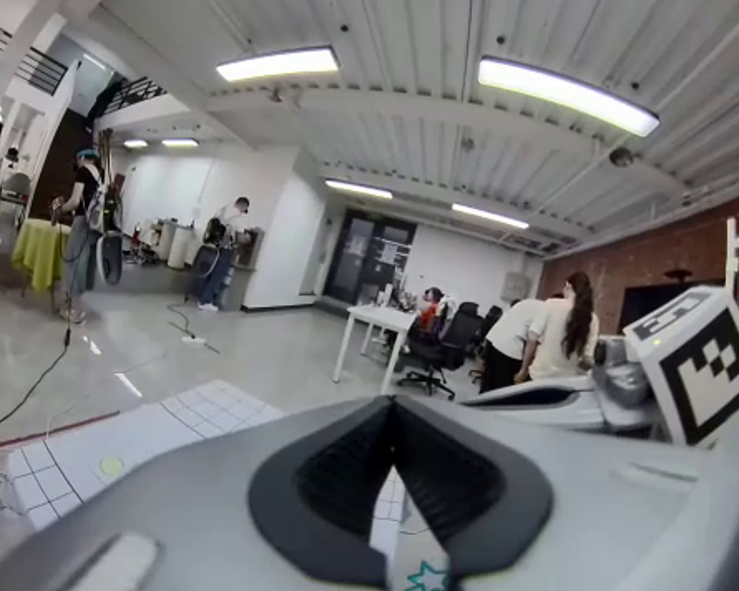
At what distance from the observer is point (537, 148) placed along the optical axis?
2.030m

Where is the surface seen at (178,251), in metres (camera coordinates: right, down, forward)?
(-3.230, -0.696, 3.641)

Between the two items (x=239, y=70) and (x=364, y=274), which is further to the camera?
(x=364, y=274)

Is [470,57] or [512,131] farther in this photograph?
[512,131]

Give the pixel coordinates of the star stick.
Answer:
(425, 580)

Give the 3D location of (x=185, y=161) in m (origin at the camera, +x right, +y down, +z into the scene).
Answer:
(-3.678, -2.567, 3.943)

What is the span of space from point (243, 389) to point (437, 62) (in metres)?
3.008

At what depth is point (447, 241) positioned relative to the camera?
14.664 feet

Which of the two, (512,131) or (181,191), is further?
(181,191)

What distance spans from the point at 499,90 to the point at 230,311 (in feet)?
13.675

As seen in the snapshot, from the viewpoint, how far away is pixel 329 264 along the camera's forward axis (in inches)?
198.30

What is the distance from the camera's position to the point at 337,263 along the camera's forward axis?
484.7cm

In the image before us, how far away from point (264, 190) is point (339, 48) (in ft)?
8.529

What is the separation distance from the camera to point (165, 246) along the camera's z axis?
366.1 cm

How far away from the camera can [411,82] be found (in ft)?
5.766

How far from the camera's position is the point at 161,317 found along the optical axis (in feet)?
7.795

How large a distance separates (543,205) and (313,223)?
156.39 inches

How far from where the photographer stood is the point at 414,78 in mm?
1709
